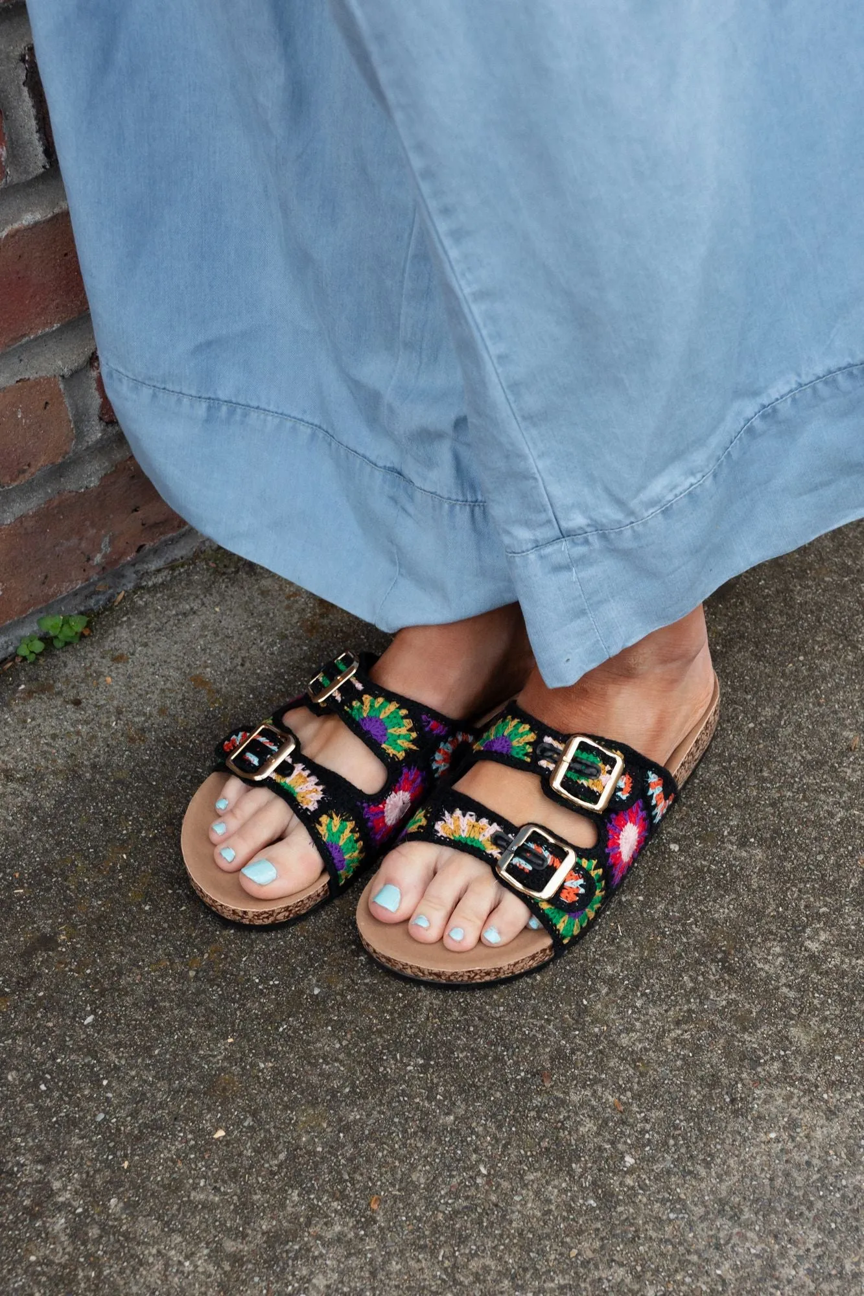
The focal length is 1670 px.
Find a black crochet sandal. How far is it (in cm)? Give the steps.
Pixel: (538, 849)
Opposite edges: (391, 968), (717, 685)
Size in pixels = √((717 − 391)² + (968 − 685)²) = 432 px
Real size ≈ 22.3 cm
Depth = focal length × real size ÷ size in pixels = 1670 × 22.3 ÷ 432 = 86.2 cm
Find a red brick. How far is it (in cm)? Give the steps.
Pixel: (38, 105)
Opposite edges: (28, 45), (51, 164)
Size in pixels = √((51 − 28)² + (164 − 45)²) = 121 px
Real size ≈ 6.4 cm
Depth = focal length × real size ÷ size in pixels = 1670 × 6.4 ÷ 121 = 88.3 cm
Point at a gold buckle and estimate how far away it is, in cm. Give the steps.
Pixel: (537, 863)
Opposite edges: (498, 858), (572, 866)
Size in pixels = √((572 − 498)² + (866 − 858)²) = 74 px
Real size ≈ 3.8 cm
Depth = focal length × real size ÷ size in pixels = 1670 × 3.8 ÷ 74 = 85.8 cm
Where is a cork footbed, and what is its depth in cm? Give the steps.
Pixel: (528, 939)
Opposite edges: (401, 973), (717, 714)
Size in pixels = √((717 − 401)² + (973 − 714)²) = 409 px
Real size ≈ 20.4 cm
Depth = focal length × real size ÷ size in pixels = 1670 × 20.4 ÷ 409 = 83.3 cm
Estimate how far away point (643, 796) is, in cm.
87.6
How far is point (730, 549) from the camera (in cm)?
83.4
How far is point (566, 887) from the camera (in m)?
0.843
